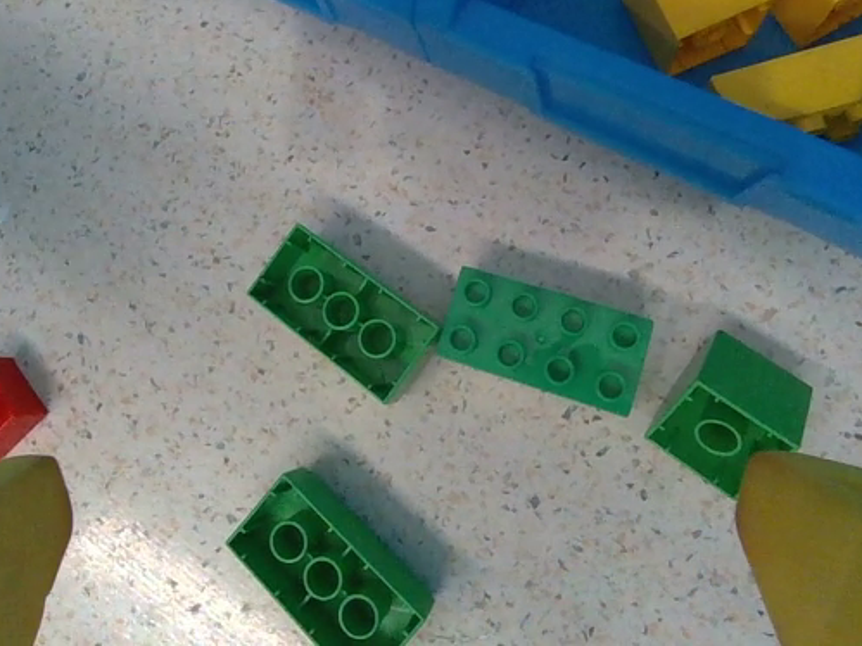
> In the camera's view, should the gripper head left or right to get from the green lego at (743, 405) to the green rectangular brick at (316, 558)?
left
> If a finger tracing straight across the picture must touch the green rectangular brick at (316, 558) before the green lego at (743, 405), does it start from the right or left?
left
